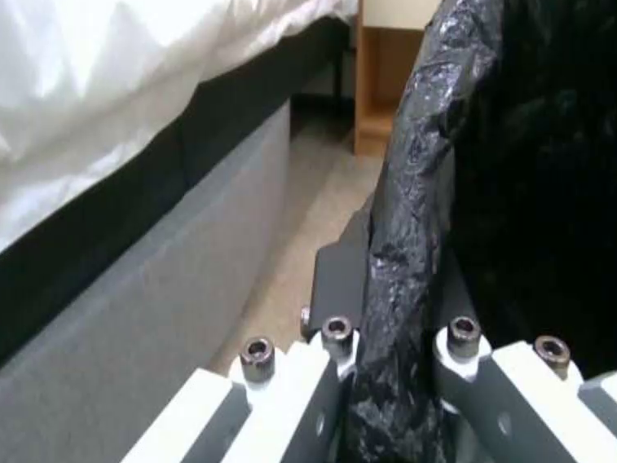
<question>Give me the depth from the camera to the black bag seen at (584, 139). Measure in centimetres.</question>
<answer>Depth: 16.8 cm.</answer>
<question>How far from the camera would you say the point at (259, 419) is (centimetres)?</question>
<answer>Somewhere near 7.8 cm.</answer>
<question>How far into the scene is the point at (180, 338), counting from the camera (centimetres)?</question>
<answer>52.0 cm from the camera.</answer>
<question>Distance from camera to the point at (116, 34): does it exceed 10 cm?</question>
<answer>yes</answer>
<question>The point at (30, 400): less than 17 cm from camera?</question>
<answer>no</answer>
